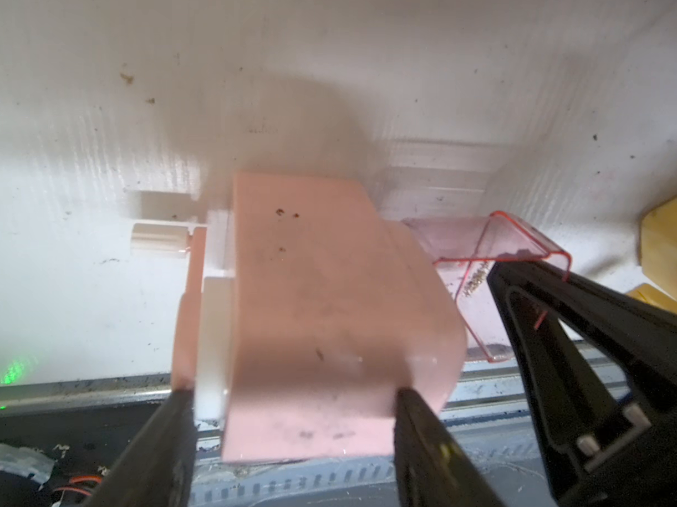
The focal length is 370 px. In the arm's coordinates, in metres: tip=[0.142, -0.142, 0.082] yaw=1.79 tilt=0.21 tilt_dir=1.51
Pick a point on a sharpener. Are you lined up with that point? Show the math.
Sharpener: pixel (317, 306)
Where the gripper would land: (294, 409)
Gap right in the picture ≈ 0.008 m
Gap up in the picture ≈ 0.025 m
Picture right, in the arm's axes = (cos(yaw), sin(yaw)) = (cos(1.79), sin(1.79)) = (-0.217, 0.976)
Picture up, in the arm's axes = (-sin(yaw), cos(yaw)) = (-0.976, -0.217)
Move = gap right × picture right + gap up × picture up = 0.008 × (-0.217, 0.976) + 0.025 × (-0.976, -0.217) = (-0.026, 0.002) m
Target = tip + move = (0.142, -0.142) + (-0.026, 0.002) = (0.116, -0.140) m
Distance to move = √((-0.026)² + 0.002²) = 0.026 m
Lined up (within 0.02 m)? 0.026 ≥ 0.02, so no
